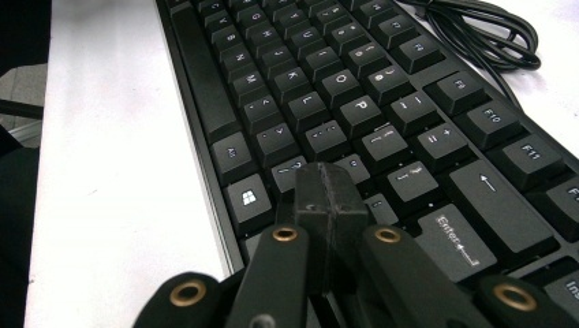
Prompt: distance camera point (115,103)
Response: 18.4 cm

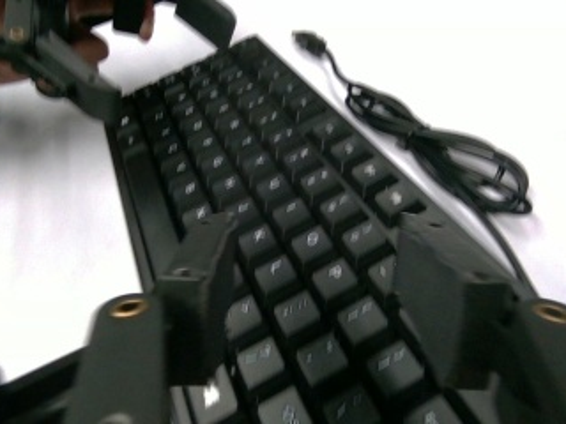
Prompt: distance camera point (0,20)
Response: 19.4 cm

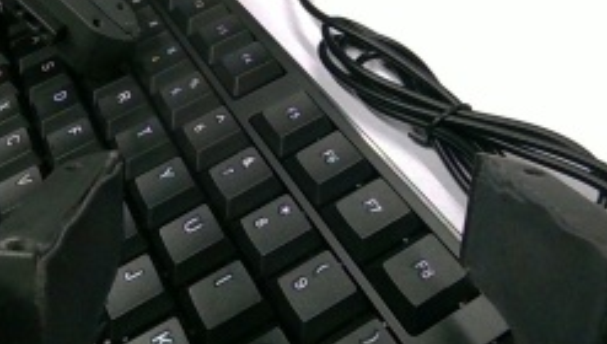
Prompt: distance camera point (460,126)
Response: 16.1 cm

